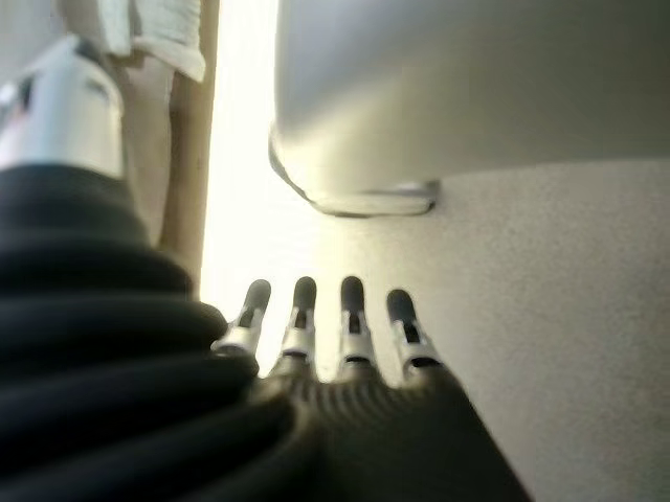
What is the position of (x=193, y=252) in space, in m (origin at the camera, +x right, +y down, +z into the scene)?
(-0.151, 0.031, 0.397)

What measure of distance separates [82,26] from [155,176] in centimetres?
12.6

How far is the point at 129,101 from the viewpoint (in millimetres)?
293

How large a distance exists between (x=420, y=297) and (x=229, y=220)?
0.32 metres

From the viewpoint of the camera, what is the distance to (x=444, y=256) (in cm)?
51.2

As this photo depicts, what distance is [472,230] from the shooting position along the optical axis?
0.51 m

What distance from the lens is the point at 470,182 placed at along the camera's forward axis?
0.51m

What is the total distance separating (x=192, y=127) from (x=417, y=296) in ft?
1.29

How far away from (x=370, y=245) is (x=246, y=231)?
197 mm

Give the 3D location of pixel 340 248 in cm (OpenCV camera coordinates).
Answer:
(3.8, 3.3, 51.5)

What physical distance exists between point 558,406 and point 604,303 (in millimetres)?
170

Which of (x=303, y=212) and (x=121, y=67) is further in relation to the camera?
(x=303, y=212)

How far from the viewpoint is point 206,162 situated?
1.332ft

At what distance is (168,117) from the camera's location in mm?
336

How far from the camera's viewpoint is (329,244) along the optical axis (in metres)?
0.52

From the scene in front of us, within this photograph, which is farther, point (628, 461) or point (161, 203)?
point (628, 461)

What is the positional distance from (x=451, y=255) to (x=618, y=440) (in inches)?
14.75

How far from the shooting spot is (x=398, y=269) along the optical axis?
1.680 feet

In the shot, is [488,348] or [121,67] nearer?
[121,67]

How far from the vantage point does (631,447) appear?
50.7cm

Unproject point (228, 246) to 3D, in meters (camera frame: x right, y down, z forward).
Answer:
(-0.140, 0.030, 0.514)
